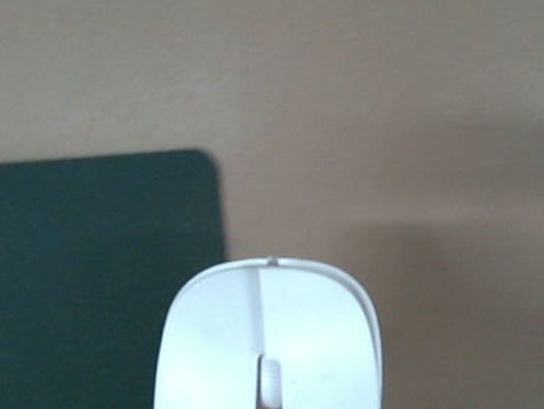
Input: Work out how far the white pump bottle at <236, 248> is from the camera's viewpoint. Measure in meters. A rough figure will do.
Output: No white pump bottle in view
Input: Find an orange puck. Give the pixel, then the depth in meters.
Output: No orange puck in view
